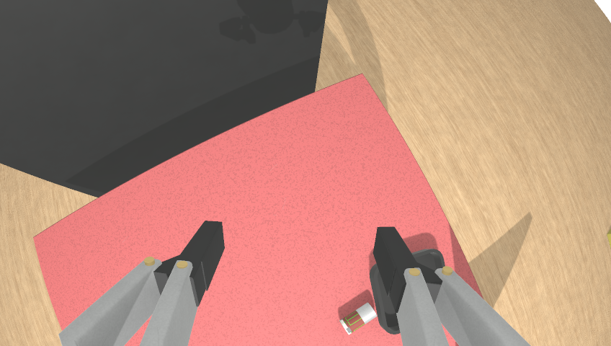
Where along the depth axis is the battery @ [358, 318], counting from the camera, in centimetres? Return JSON.
Answer: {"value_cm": 38.5}
Can you tell me whether the spot at pixel [119, 187] or the spot at pixel [109, 126] is closer to the camera? Return JSON.
Answer: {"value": "spot at pixel [119, 187]"}
Depth of the spot at pixel [465, 67] from the viewer, in centimetres? Return JSON.
Answer: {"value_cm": 152.3}
Is the separation between the spot at pixel [113, 1] and the camera under 20cm? Return JSON.
Answer: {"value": false}
Looking at this photo, is the spot at pixel [514, 282] farther from the camera than the spot at pixel [330, 100]? Return JSON.
Answer: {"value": true}
